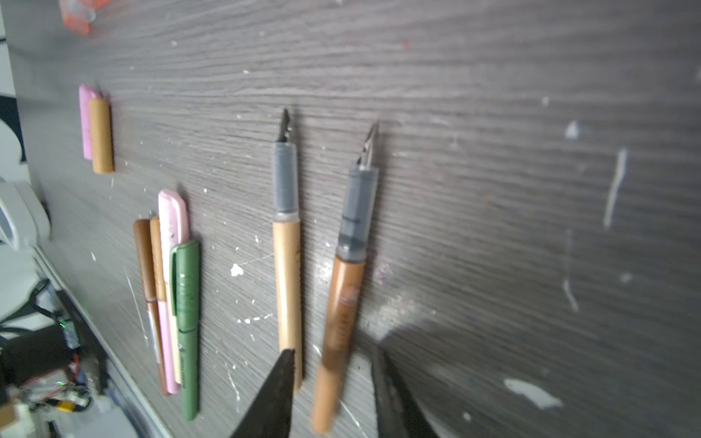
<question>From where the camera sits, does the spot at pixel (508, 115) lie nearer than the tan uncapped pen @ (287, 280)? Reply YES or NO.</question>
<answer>YES</answer>
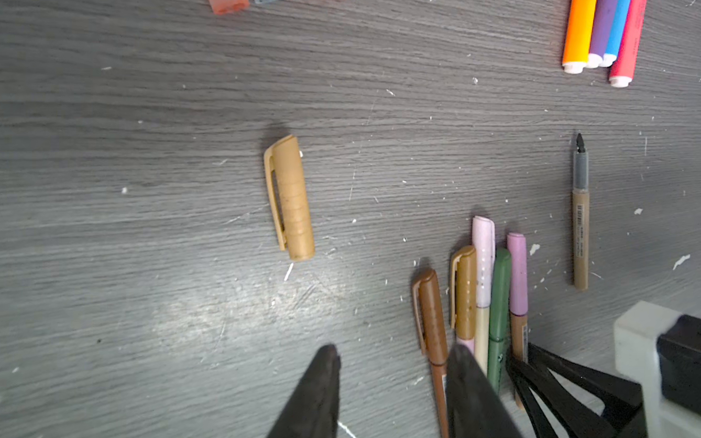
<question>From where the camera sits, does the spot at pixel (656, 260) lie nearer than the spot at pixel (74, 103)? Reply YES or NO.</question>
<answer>NO</answer>
